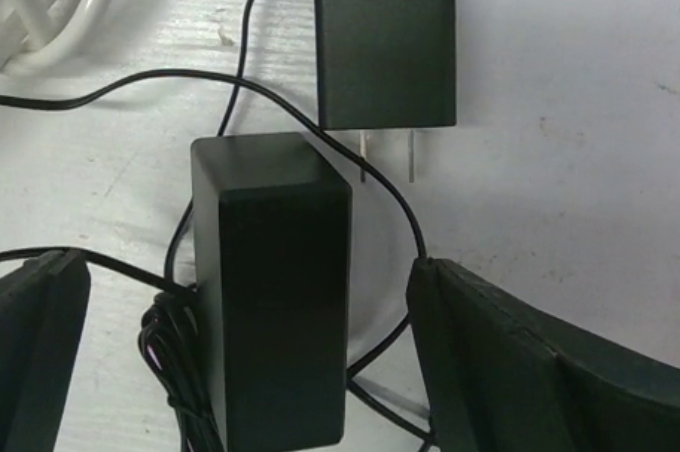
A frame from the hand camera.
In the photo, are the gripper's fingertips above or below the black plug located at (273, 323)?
above
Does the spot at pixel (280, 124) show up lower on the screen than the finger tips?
no
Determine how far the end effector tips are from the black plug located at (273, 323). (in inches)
0.6in
